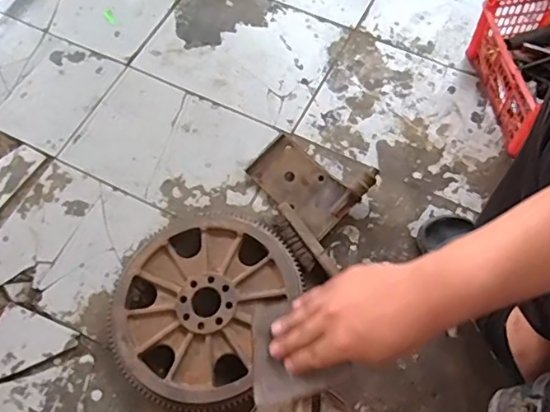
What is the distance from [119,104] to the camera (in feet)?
3.48

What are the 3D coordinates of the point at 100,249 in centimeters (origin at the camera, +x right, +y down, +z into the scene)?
(-30.9, 7.6, 94.9)

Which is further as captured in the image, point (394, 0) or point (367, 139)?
point (394, 0)

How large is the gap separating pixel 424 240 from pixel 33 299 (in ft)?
2.21

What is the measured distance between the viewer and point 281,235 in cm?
90.2

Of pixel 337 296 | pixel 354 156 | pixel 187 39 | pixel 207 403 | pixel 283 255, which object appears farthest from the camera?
pixel 187 39

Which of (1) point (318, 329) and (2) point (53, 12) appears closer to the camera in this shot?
(1) point (318, 329)

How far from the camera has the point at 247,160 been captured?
1003 mm

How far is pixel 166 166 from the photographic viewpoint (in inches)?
39.55

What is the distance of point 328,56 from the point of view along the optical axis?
1.08 meters

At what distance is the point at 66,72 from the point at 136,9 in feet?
0.68

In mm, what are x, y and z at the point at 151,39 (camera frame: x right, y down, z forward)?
(-263, -355, 1118)

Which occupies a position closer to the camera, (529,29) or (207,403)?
(207,403)

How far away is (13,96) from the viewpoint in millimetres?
1071

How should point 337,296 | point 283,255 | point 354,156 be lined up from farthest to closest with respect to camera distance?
1. point 354,156
2. point 283,255
3. point 337,296

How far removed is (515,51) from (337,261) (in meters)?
0.53

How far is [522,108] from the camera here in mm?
899

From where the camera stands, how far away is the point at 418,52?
106.8 centimetres

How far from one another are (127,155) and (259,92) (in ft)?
0.94

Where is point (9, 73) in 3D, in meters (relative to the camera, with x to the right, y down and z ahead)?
(-0.545, -0.272, 1.095)

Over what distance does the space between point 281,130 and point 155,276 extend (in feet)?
1.20

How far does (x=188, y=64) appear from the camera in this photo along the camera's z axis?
3.576 feet

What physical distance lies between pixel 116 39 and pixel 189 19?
0.16 metres
